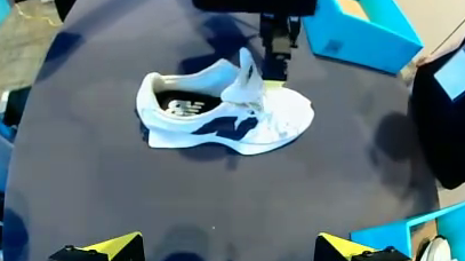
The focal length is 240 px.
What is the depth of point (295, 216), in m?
0.38
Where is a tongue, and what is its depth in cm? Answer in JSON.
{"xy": [246, 91], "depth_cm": 30.0}
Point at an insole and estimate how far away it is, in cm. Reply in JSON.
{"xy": [183, 103], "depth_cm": 37.1}
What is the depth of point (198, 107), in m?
0.38
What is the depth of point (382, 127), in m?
0.48
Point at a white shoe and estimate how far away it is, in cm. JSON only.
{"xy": [221, 105], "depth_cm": 31.7}
